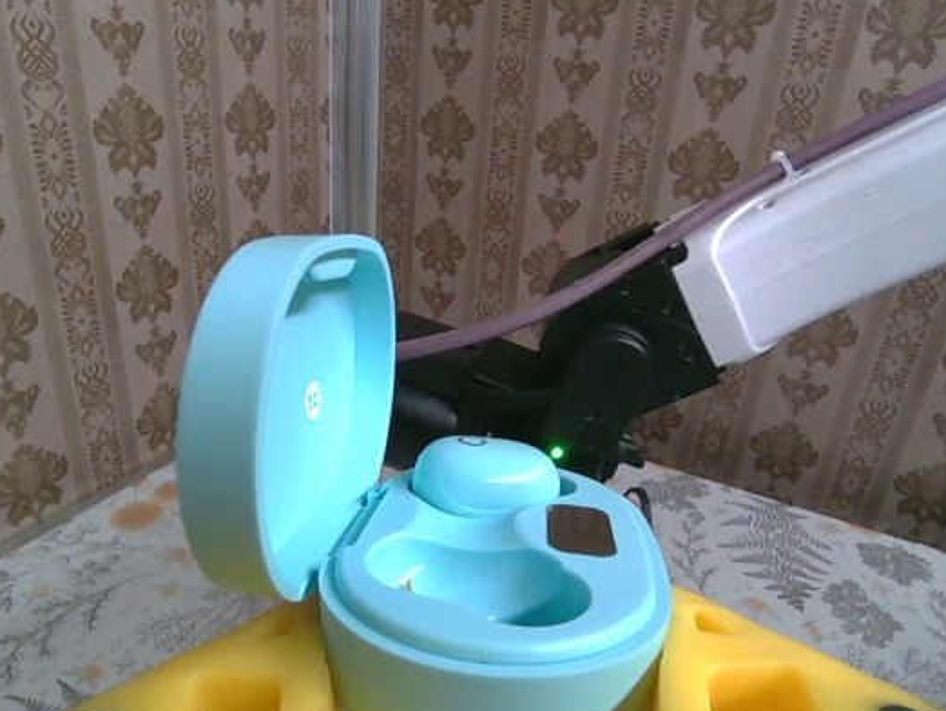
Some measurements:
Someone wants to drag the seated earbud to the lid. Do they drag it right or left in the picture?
Left.
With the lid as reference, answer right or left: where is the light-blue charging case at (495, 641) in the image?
Right.
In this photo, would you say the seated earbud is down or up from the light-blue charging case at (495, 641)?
Up.
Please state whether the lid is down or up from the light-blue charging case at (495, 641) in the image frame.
Up.
